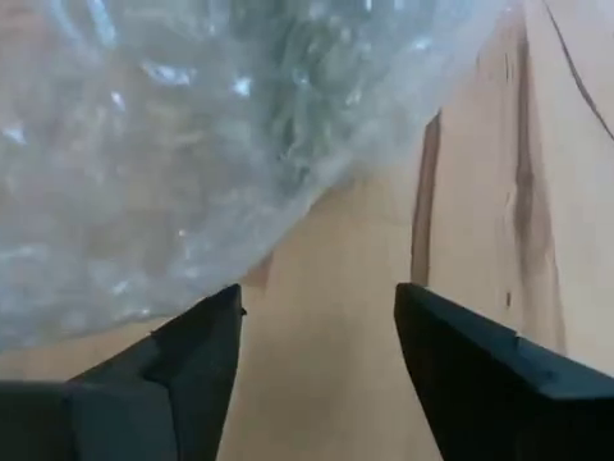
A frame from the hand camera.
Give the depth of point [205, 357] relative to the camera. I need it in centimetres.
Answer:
7.2 cm
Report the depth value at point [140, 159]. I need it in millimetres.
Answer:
154 mm
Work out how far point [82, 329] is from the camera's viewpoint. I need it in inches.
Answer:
5.1 in
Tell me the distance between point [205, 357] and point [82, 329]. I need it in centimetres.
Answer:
8.1 cm
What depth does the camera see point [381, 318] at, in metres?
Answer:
0.132 m
